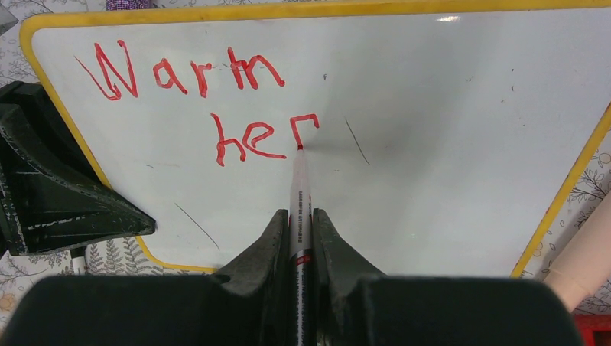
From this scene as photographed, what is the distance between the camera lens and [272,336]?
72 millimetres

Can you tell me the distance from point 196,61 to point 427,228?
0.17 metres

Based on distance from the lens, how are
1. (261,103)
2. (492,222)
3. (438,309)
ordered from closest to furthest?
1. (438,309)
2. (261,103)
3. (492,222)

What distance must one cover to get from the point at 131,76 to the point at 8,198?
10.9 centimetres

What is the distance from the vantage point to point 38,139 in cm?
20.0

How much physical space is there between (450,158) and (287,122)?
0.09 meters

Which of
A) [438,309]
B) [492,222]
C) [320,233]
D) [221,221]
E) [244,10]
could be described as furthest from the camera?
[221,221]

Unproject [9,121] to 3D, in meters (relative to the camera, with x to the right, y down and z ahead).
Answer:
(-0.164, -0.029, 0.180)

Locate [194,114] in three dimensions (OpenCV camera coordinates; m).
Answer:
(-0.063, -0.033, 0.187)

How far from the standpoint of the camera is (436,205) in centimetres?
20.2

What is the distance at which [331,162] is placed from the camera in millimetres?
194

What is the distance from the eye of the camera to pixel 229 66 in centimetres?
16.5

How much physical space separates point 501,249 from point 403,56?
0.483ft

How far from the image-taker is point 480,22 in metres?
0.14

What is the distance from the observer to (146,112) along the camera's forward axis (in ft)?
0.63

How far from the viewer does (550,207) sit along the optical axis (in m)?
0.19

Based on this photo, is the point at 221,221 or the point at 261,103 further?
the point at 221,221

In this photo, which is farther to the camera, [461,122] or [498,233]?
[498,233]

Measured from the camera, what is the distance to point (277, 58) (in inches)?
6.27

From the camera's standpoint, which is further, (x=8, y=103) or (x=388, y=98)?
(x=8, y=103)

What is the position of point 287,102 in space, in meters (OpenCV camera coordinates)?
(-0.010, -0.037, 0.174)

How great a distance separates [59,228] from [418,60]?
251 millimetres

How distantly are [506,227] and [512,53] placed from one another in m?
0.11
